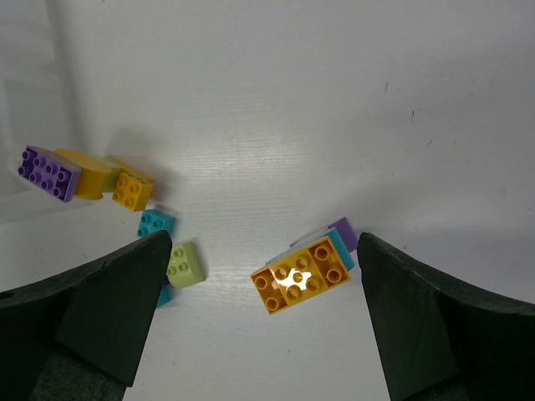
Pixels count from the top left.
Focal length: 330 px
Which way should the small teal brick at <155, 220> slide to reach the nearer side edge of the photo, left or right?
Left.
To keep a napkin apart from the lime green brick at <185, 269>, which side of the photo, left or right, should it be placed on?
Right.
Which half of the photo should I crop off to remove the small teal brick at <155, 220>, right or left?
Left.
